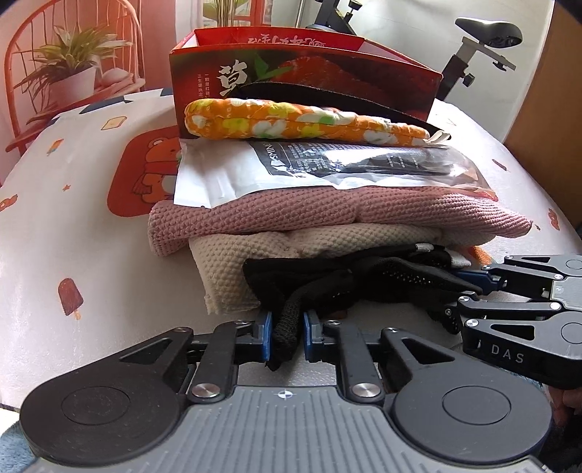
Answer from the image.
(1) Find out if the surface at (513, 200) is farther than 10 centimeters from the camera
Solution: yes
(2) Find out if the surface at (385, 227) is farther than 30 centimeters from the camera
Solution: no
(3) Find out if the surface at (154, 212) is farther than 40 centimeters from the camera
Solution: no
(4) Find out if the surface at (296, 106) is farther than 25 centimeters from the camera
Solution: no
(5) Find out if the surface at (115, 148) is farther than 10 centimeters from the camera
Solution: yes
